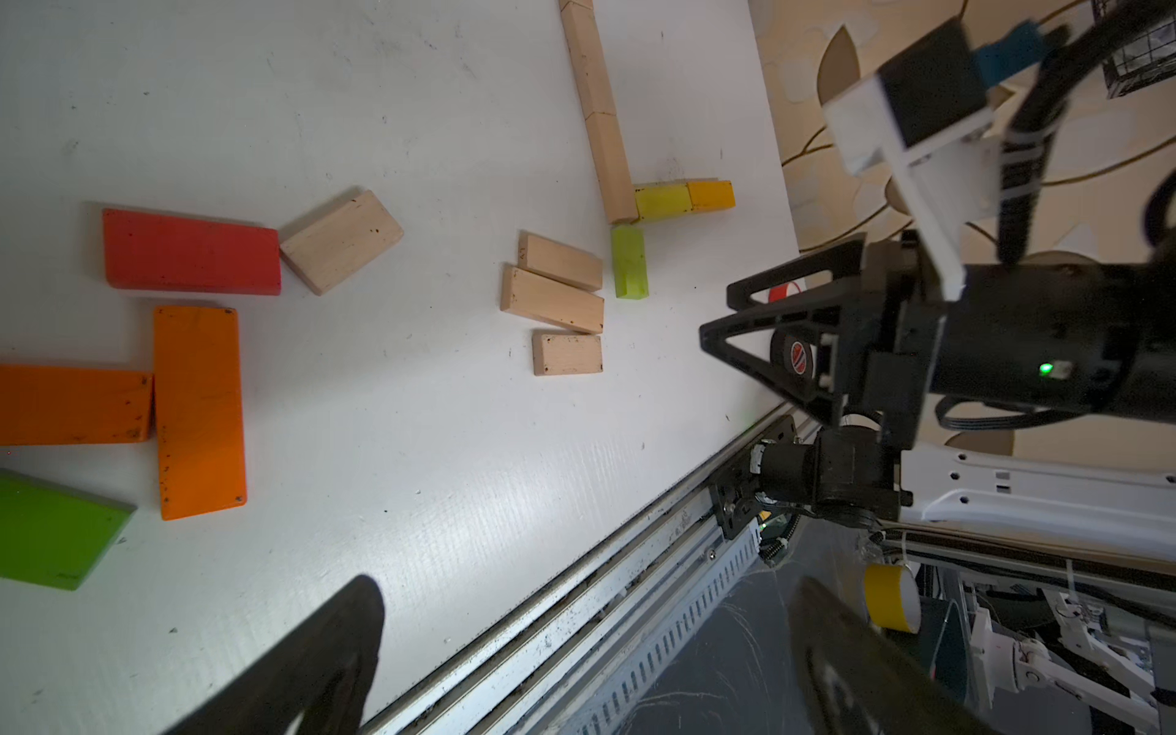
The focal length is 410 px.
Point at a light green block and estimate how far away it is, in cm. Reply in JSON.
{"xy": [631, 277], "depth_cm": 37.3}
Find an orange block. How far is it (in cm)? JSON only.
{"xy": [198, 345], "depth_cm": 18.6}
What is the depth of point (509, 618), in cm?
28.3
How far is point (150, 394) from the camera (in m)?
0.18
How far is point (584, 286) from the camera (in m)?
0.34
